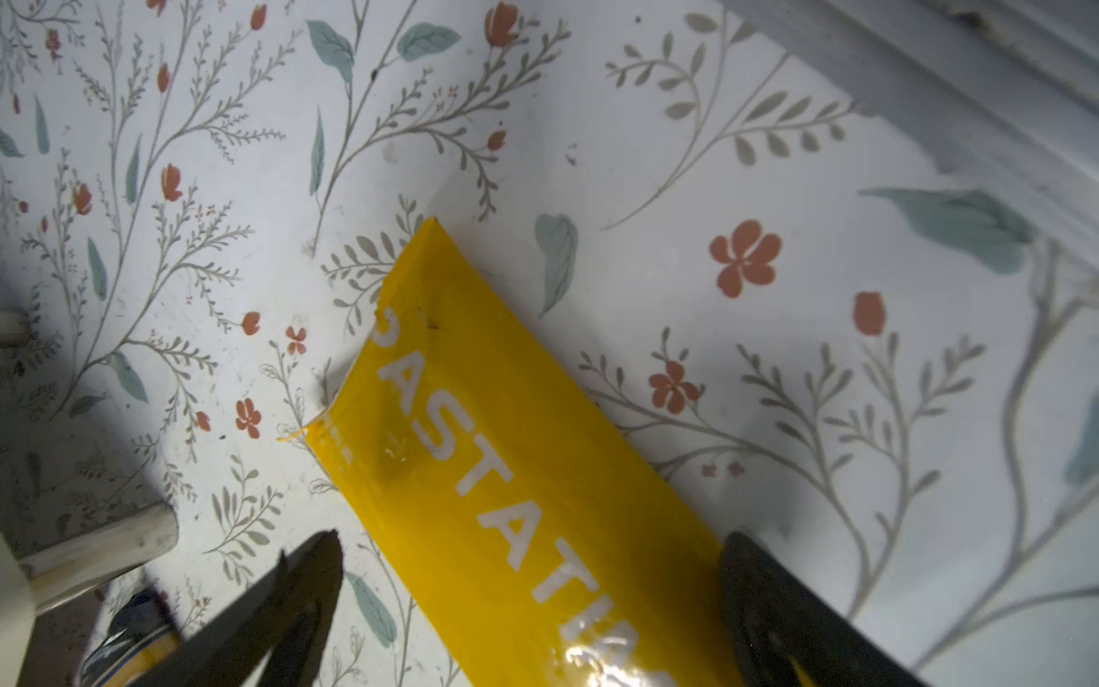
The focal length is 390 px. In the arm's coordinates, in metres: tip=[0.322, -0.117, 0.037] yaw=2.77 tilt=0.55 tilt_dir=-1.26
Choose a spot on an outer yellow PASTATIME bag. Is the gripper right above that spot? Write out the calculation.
Outer yellow PASTATIME bag: at (551, 556)
Spot straight below the gripper: (525, 554)
Offset right in the picture ~ 0.008 m
Offset up in the picture ~ 0.002 m
Picture right, in the arm's axes = (cos(yaw), sin(yaw)) = (cos(2.77), sin(2.77)) = (-0.932, 0.363)
Picture up, in the arm's axes = (-sin(yaw), cos(yaw)) = (-0.363, -0.932)
Move = offset right * picture right + offset up * picture up = 0.008 * (-0.932, 0.363) + 0.002 * (-0.363, -0.932) = (-0.008, 0.001) m
New position = tip + move = (0.322, -0.117) + (-0.008, 0.001) = (0.314, -0.116) m
Length of the move = sqrt((-0.008)**2 + 0.001**2) = 0.008 m
Lined up (within 0.02 m)? 0.008 < 0.02, so yes
